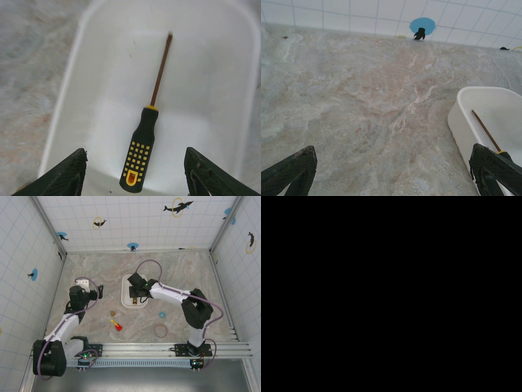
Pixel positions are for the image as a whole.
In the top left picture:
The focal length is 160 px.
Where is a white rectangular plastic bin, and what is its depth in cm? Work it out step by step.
Pixel: (114, 82)
Opposite edges: (59, 98), (252, 98)
Size in pixels = 252 - 59 = 193 px
Real size ≈ 24.6 cm
Depth = focal length * real size / size in pixels = 160 * 24.6 / 193 = 20.4 cm
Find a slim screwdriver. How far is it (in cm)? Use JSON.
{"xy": [151, 111], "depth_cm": 17.9}
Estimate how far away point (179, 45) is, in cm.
20.0
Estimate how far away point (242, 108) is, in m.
0.180
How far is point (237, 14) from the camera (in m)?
0.193
